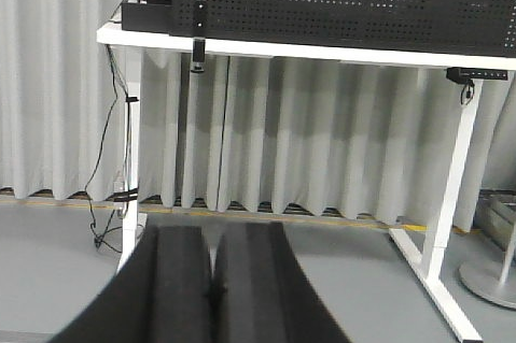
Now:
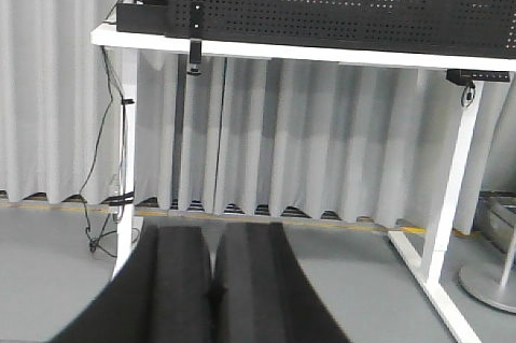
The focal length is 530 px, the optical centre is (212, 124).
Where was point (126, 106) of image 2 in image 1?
[130, 104]
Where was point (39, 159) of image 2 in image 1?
[44, 157]
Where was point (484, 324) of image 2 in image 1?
[483, 319]
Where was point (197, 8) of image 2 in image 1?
[200, 7]
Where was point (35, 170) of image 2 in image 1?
[40, 167]
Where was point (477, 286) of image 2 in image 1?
[477, 282]
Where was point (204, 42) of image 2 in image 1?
[207, 41]
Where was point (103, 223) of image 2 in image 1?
[108, 219]
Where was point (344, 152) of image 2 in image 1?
[345, 150]
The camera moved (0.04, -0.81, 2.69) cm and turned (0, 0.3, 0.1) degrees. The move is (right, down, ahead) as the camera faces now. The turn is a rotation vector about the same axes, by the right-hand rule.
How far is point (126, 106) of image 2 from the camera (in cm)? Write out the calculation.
In image 1: (130, 104)
Lens distortion: small
With the camera's turn undone = (130, 104) rotated by (0, -0.3, -0.1) degrees = (127, 104)
Shift in y = 104 - 106 = -2 px, too small to triangulate
Estimated depth ≈ 156.5 cm
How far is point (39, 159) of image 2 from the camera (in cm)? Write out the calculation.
In image 1: (44, 157)
Lens distortion: small
With the camera's turn undone = (44, 157) rotated by (0, -0.3, -0.1) degrees = (41, 157)
Shift in x = 41 - 39 = 2 px, too small to triangulate
Estimated depth ≈ 212.9 cm
